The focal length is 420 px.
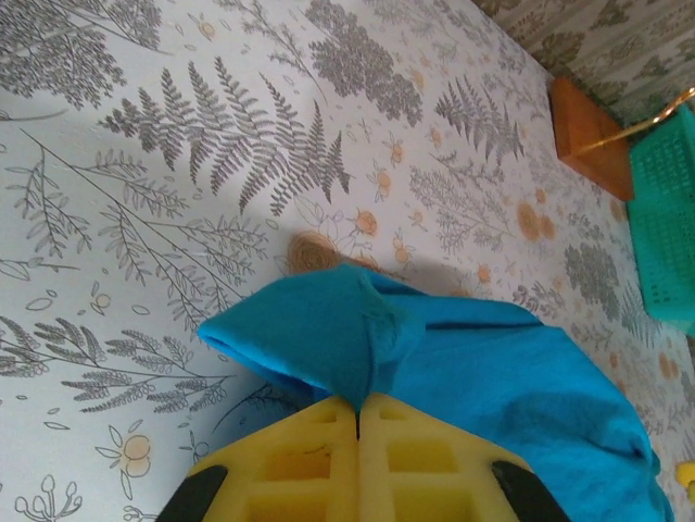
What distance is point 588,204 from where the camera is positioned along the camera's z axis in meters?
0.581

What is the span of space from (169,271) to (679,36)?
714 millimetres

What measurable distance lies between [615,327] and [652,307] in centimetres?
12.1

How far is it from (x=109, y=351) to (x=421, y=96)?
0.330 meters

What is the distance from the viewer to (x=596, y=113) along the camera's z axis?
624mm

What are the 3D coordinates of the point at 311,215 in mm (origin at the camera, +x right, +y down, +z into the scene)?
(-26, -30, 278)

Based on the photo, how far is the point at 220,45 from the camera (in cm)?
26.6

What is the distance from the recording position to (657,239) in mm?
621

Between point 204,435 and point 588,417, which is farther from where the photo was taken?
point 588,417

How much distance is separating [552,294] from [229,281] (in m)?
0.363

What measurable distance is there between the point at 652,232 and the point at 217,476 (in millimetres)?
743

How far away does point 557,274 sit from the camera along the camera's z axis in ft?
1.554

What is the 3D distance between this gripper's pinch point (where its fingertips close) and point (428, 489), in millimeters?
36

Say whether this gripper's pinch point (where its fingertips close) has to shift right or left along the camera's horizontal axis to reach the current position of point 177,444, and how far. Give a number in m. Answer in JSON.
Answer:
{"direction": "left", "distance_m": 0.083}

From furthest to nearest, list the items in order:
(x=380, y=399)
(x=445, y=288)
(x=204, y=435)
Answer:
(x=445, y=288)
(x=204, y=435)
(x=380, y=399)

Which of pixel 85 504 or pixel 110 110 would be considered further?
pixel 110 110

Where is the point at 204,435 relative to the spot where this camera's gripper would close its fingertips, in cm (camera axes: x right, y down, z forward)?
(-7.3, 5.0, 11.2)

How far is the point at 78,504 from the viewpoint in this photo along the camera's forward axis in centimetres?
16.9

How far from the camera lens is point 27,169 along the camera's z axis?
186 mm

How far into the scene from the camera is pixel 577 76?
635 millimetres

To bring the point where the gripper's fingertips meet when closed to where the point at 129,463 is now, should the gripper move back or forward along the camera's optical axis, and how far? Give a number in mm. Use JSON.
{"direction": "forward", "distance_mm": 90}

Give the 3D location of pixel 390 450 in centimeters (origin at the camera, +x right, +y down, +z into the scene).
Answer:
(0.7, 3.1, 7.0)

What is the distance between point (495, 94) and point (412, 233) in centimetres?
25.6

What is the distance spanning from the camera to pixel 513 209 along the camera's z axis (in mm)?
447

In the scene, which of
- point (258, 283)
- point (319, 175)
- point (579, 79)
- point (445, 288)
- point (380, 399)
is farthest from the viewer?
point (579, 79)

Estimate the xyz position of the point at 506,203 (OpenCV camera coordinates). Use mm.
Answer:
(162, -60, 440)

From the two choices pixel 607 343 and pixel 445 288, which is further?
pixel 607 343
